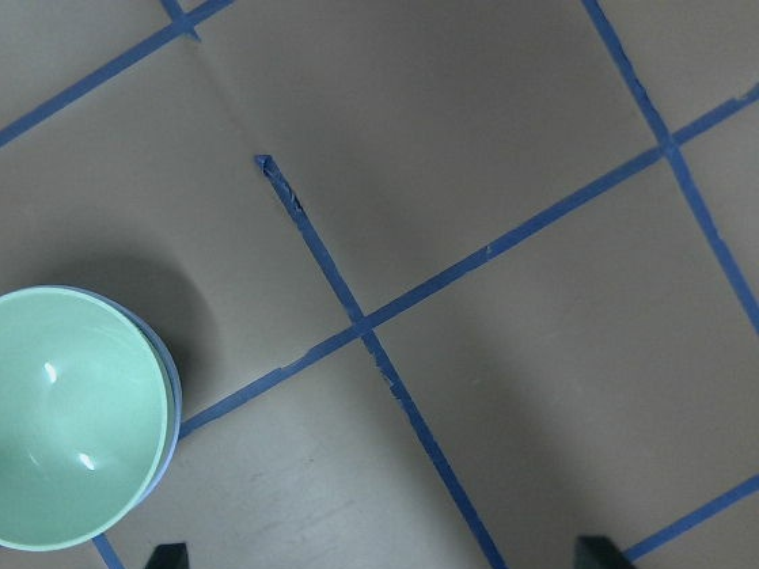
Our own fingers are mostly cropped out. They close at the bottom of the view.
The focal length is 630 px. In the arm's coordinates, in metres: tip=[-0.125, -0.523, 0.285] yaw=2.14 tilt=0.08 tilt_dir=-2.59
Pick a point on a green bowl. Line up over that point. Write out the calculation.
Green bowl: pixel (48, 414)
Spot straight below the gripper: (349, 397)
Offset right in the image ≈ -0.205 m
Offset up in the image ≈ -0.005 m
Image right, in the arm's axes = (cos(yaw), sin(yaw)) = (cos(2.14), sin(2.14)) = (-0.539, 0.842)
Image up, in the arm's axes = (-sin(yaw), cos(yaw)) = (-0.842, -0.539)
Move = offset right × image right + offset up × image up = -0.205 × (-0.539, 0.842) + (-0.005) × (-0.842, -0.539) = (0.115, -0.170) m
Goal = tip + move = (-0.125, -0.523) + (0.115, -0.170) = (-0.010, -0.693) m
Distance to move = √(0.115² + (-0.170)²) = 0.205 m
Lined up before the move (within 0.02 m)? 0.205 ≥ 0.02, so no
